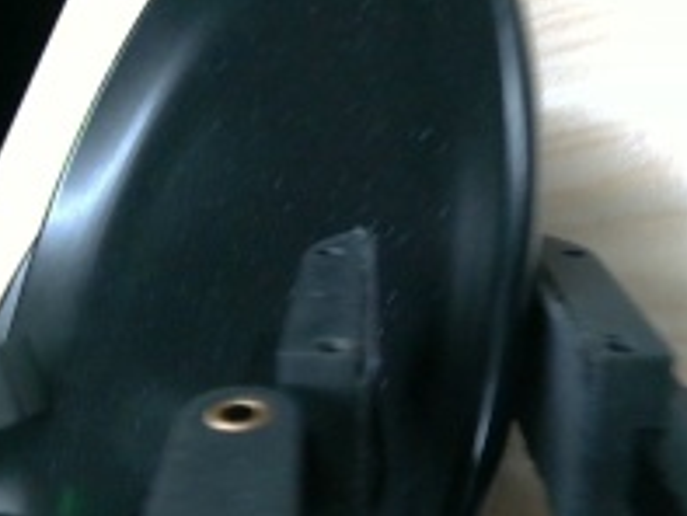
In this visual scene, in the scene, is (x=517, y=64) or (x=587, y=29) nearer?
(x=517, y=64)

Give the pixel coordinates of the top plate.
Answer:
(305, 228)

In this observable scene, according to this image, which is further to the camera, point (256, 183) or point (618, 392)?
point (256, 183)

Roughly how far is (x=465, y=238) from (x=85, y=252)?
0.174m

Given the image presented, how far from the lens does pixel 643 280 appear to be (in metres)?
0.150

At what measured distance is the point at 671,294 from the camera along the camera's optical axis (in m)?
0.144

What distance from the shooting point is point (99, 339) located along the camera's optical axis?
0.743ft

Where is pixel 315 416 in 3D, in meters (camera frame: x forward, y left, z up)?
(0.075, 0.003, -0.016)

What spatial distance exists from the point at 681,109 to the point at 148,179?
0.155 m

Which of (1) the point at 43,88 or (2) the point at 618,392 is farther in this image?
(1) the point at 43,88

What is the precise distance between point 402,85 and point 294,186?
0.046 metres

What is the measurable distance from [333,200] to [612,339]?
0.102 m

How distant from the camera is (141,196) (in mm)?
238

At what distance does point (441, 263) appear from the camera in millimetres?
109

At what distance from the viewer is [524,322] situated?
8.4 centimetres

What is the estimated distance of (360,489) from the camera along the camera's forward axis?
0.075 meters

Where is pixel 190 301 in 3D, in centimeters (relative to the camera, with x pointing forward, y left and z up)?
(20.6, 4.1, -1.2)

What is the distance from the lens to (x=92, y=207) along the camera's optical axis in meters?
0.248
